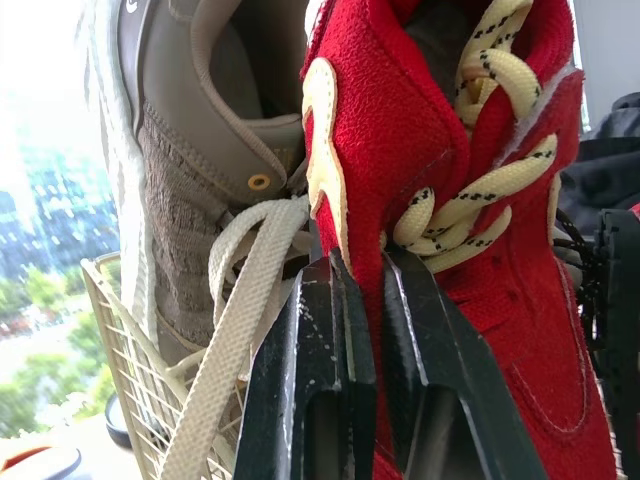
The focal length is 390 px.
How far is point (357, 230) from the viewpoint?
80 mm

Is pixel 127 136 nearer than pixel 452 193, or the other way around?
pixel 452 193

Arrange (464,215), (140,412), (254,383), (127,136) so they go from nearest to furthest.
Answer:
(254,383) → (464,215) → (127,136) → (140,412)

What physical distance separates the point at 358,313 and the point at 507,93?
0.178ft

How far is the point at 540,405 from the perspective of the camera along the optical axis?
0.339 feet

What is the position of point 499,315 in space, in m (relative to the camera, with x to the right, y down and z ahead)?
(0.044, 0.020, 0.099)

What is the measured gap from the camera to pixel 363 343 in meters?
0.06

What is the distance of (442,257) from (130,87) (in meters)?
0.12

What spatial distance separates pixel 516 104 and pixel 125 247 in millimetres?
147

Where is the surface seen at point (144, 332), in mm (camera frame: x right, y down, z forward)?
(-73, 38, 156)

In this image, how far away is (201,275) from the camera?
0.15 m

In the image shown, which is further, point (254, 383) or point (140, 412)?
point (140, 412)

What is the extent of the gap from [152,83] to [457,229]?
107 millimetres

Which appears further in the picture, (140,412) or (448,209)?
(140,412)

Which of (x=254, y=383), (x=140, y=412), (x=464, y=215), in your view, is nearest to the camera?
(x=254, y=383)

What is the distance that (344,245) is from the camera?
8.0 centimetres

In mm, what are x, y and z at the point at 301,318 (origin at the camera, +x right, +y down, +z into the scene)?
(-4, 14, 66)

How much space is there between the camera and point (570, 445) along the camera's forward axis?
0.354 feet

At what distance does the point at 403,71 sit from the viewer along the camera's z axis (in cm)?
7.6

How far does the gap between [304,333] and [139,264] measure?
4.41 inches

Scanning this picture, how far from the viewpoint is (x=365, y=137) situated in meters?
0.08

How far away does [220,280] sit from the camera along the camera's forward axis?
133 millimetres
